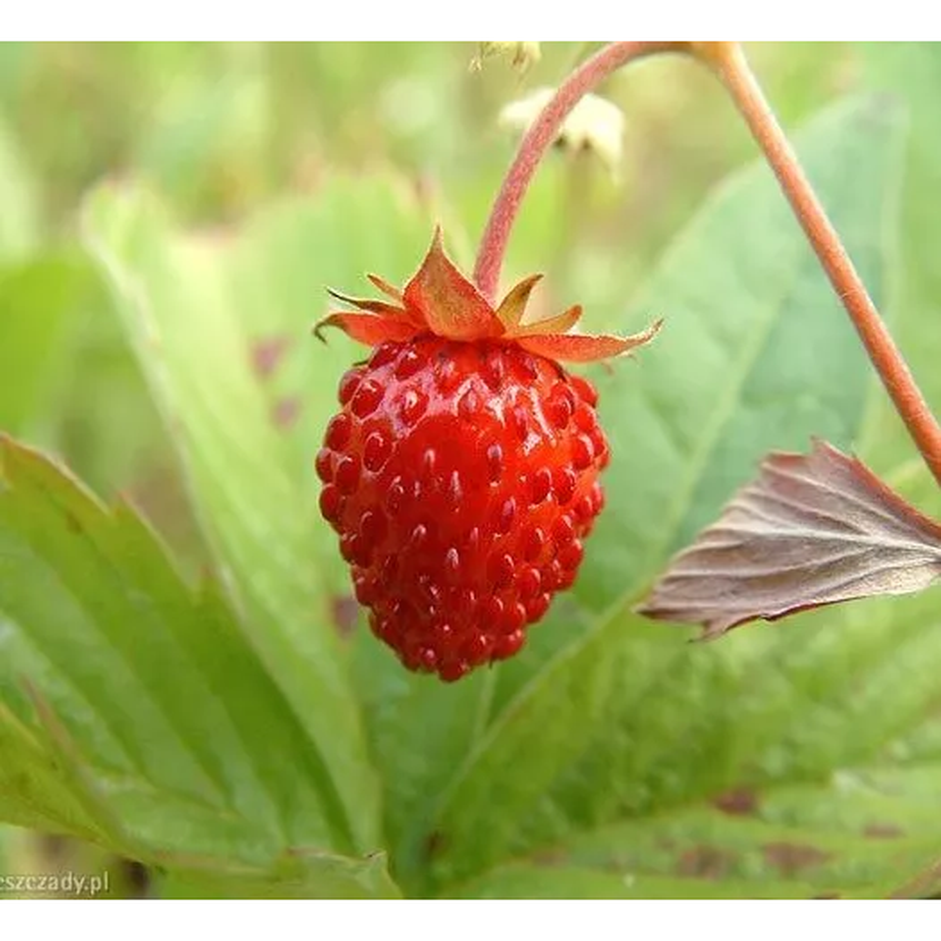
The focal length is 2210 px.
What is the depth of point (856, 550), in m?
0.106
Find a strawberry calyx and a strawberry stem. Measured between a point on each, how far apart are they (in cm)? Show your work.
Strawberry calyx: pixel (469, 313), depth ≈ 10.3 cm
Strawberry stem: pixel (544, 142), depth ≈ 10.4 cm
Difference across the image ≈ 0.9 cm
Depth difference = 10.4 - 10.3 = 0.1 cm
Distance = √(difference across the image² + depth difference²) = √(0.9² + 0.1²) = 0.9 cm
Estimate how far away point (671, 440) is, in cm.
12.9
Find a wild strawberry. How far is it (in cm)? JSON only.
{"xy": [464, 466], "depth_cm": 10.4}
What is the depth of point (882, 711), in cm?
11.8
